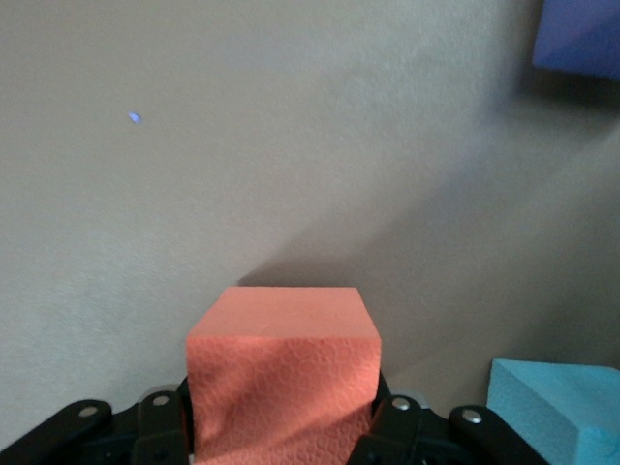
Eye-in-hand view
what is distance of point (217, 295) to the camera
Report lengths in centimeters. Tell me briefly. Looks like 18.1 cm.
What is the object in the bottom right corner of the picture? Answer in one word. Block
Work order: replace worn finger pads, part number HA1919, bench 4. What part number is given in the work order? Part number HA1919
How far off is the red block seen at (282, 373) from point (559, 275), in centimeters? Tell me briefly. Approximately 14.8 cm.
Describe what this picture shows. A black gripper is around a textured coral-coloured block over a plain grey surface, with two bluish blocks partly in view at the right.
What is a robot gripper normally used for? It is used to grasp, hold and move objects.
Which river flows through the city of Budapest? The Danube flows through Budapest.
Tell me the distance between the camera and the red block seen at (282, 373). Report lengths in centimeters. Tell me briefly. Around 11.5 cm.
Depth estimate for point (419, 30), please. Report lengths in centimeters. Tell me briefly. Its depth is about 16.8 cm.
